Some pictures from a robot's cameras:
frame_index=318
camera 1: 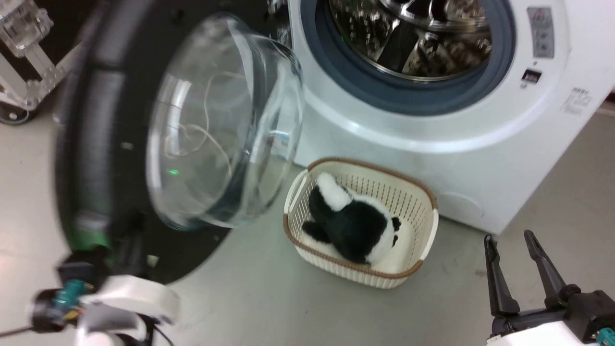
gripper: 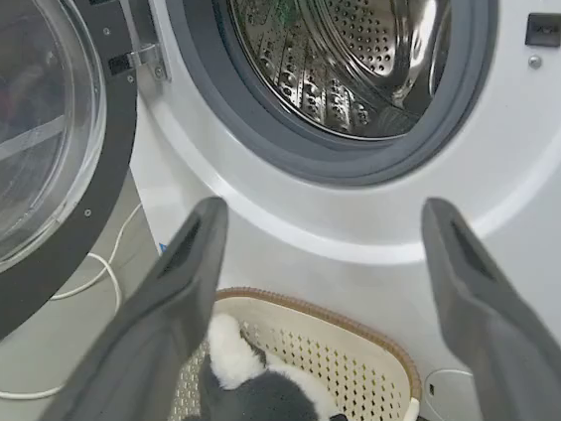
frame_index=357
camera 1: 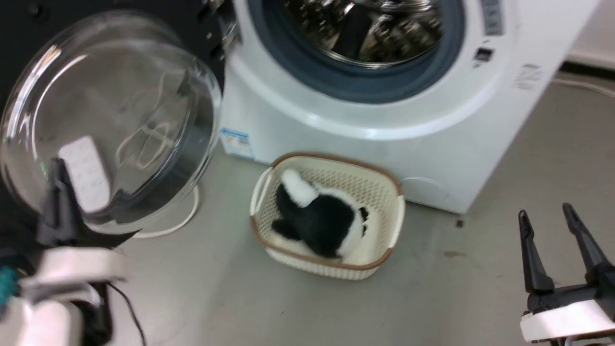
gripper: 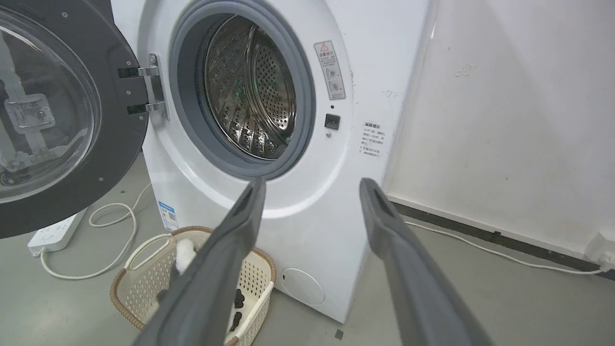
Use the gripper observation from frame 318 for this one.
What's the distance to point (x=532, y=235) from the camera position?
Depth: 365 millimeters.
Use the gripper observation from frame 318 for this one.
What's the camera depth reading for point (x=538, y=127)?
Roughly 337 millimeters.
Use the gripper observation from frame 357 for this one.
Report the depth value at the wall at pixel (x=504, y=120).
That's 677 millimeters.
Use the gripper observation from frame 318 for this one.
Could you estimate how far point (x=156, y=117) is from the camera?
It's roughly 606 millimeters from the lens.
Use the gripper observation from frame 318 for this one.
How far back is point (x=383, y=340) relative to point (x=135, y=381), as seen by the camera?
It's 455 millimeters farther away.
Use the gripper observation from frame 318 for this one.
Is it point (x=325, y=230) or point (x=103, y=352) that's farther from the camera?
Point (x=325, y=230) is farther.
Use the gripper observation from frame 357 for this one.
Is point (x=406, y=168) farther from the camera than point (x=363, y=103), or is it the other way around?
My answer is point (x=406, y=168).
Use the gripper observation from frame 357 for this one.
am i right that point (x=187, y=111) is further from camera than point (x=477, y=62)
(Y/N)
N
